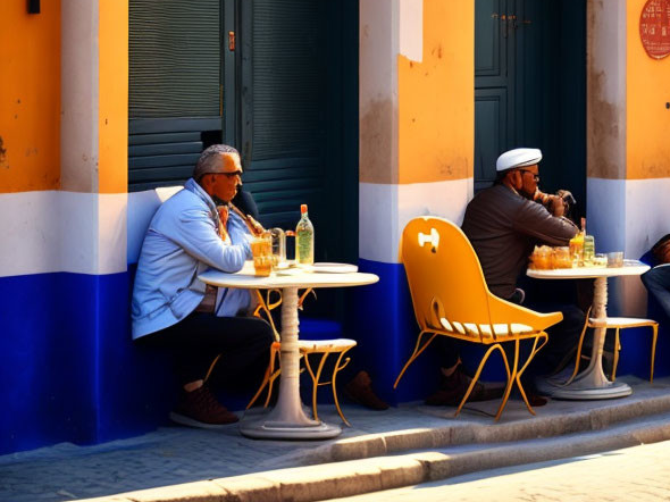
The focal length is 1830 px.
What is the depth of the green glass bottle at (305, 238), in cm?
961.7
